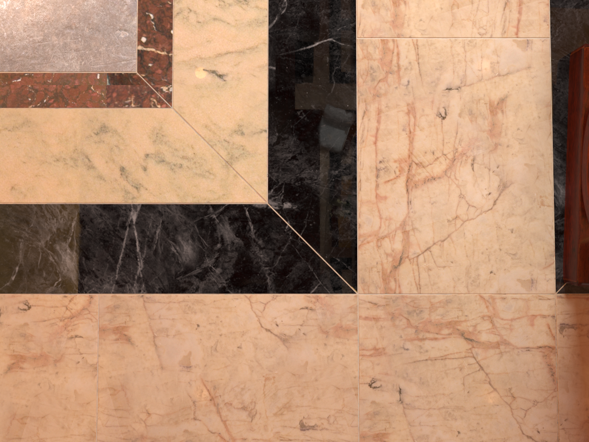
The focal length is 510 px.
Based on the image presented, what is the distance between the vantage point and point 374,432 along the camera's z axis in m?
1.28

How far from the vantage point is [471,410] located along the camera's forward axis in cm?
128

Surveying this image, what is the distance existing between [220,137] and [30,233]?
54 centimetres

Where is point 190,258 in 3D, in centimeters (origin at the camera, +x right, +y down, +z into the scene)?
(-27, 15, 129)

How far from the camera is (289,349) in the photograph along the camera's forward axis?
50.6 inches

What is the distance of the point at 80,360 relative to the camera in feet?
4.21

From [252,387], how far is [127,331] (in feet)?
1.13

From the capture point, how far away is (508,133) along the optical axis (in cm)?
131

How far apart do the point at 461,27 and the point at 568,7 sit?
11.1 inches

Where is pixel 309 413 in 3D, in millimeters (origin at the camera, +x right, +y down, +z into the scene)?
(38, 534, 1279)

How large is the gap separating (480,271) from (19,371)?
3.91 feet

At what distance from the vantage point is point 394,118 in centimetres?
131

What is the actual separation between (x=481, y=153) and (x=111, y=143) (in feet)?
3.11

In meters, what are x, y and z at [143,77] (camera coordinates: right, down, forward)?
(-0.39, -0.32, 1.31)

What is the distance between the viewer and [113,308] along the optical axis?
50.8 inches

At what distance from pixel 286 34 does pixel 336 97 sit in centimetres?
21

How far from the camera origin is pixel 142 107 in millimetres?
1312

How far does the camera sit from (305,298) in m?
1.29
